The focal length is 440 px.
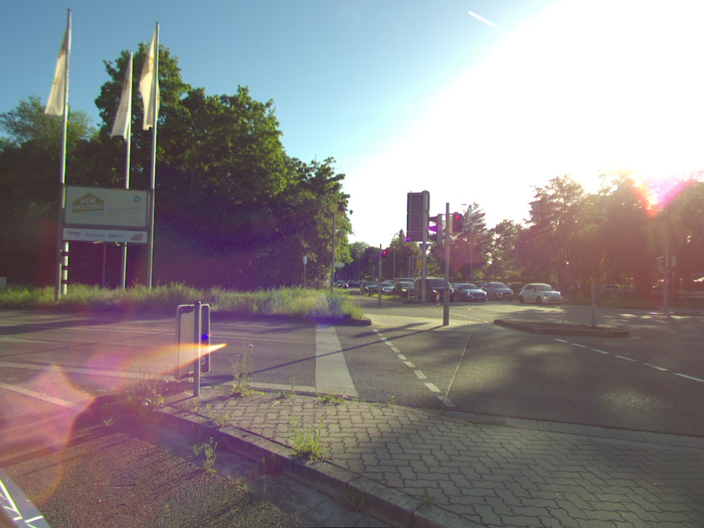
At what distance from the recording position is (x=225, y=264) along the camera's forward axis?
36034 mm

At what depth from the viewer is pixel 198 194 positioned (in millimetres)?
36329

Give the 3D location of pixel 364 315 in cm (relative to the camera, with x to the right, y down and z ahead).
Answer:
(34, 148, 1295)

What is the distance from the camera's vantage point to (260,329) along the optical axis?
442 inches

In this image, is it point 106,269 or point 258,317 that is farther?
point 106,269

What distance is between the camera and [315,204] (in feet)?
125

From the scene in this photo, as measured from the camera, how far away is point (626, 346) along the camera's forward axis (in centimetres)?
929

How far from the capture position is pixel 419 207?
3027cm

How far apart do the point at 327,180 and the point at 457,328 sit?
1403 inches

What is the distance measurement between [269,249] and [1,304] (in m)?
21.6

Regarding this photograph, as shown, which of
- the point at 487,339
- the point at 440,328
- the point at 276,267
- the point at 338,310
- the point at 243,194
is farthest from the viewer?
the point at 276,267

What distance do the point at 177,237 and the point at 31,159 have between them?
15.9 metres

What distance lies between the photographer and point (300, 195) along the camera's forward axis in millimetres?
44403

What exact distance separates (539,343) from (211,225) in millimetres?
35895

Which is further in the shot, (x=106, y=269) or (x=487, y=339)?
(x=106, y=269)

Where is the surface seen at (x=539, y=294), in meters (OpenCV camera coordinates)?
(13.28, 2.10, 31.35)

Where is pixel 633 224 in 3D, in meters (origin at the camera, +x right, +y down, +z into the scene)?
(27.75, -3.78, 43.75)

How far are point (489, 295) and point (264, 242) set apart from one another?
2042 centimetres

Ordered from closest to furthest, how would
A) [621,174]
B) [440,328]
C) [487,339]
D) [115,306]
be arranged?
[487,339], [440,328], [115,306], [621,174]

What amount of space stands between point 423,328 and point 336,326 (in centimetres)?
241

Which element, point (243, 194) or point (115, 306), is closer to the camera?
point (115, 306)

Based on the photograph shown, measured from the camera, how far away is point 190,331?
10847mm

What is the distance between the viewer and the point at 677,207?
44195 mm
